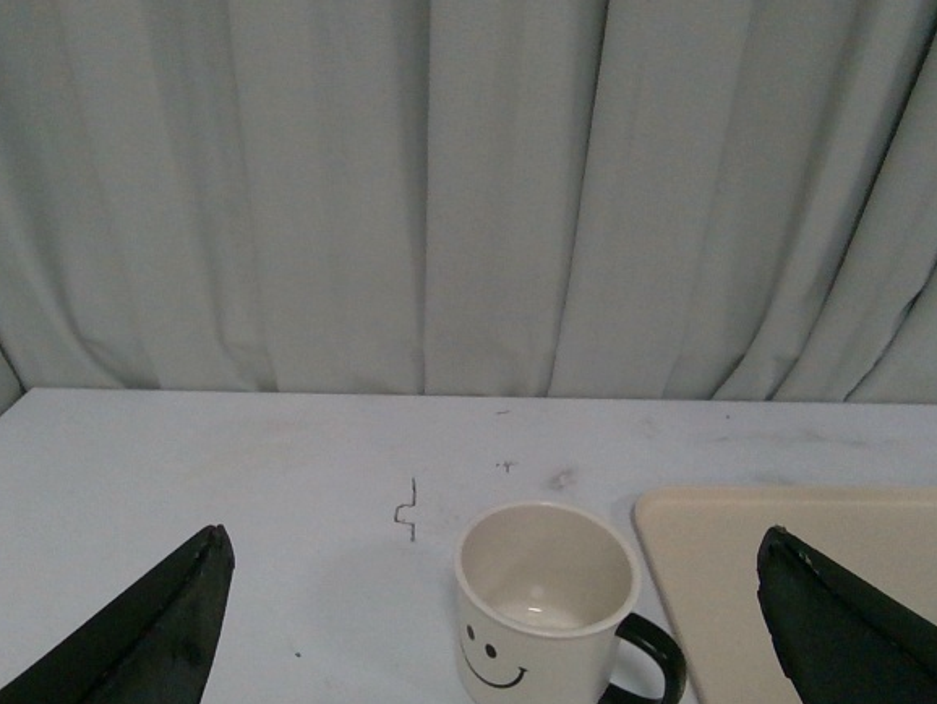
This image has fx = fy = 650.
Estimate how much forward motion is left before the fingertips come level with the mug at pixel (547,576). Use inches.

8.3

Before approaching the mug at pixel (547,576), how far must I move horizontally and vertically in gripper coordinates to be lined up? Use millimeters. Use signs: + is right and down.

[+68, +225]

